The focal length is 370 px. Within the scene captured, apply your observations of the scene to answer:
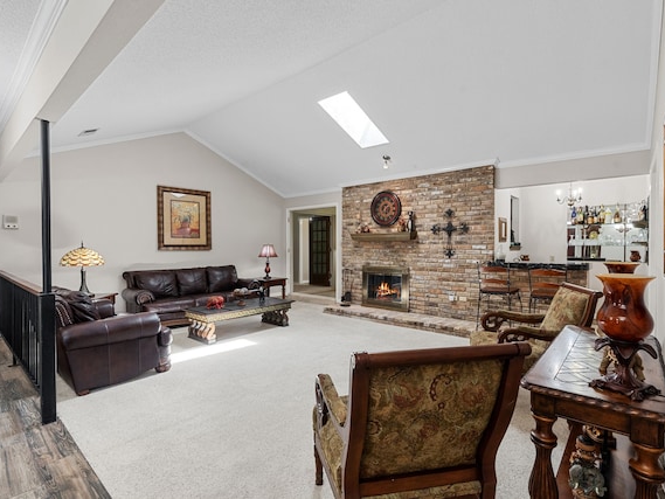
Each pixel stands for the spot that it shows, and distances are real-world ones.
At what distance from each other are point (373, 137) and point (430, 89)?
157 centimetres

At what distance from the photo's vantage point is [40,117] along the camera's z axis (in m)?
2.74

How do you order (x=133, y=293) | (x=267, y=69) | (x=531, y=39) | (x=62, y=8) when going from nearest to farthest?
1. (x=62, y=8)
2. (x=531, y=39)
3. (x=267, y=69)
4. (x=133, y=293)

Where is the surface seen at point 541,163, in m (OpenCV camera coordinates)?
(2.94, -1.21, 5.10)

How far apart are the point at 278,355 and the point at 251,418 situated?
4.84 feet

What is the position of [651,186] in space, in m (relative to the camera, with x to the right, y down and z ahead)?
(3.29, -0.65, 3.71)

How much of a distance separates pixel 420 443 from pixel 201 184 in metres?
6.81

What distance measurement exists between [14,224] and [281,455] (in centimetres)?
534

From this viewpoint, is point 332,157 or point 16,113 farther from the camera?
point 332,157

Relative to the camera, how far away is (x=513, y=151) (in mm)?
5123

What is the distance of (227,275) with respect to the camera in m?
7.01

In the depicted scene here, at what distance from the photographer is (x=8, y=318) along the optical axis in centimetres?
420

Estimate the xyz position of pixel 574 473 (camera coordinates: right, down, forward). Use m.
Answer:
(1.08, 1.00, 1.62)

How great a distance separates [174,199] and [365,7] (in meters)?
4.95

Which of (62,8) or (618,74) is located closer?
(62,8)

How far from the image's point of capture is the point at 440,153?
5.63 meters

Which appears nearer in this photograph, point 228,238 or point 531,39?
point 531,39

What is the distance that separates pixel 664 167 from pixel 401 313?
4666mm

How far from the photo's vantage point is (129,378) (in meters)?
3.46

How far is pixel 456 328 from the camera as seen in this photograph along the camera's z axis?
5.21 m

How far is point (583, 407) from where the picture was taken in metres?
1.27

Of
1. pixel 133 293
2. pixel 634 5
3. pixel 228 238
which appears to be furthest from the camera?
pixel 228 238

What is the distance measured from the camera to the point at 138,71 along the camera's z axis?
11.2ft
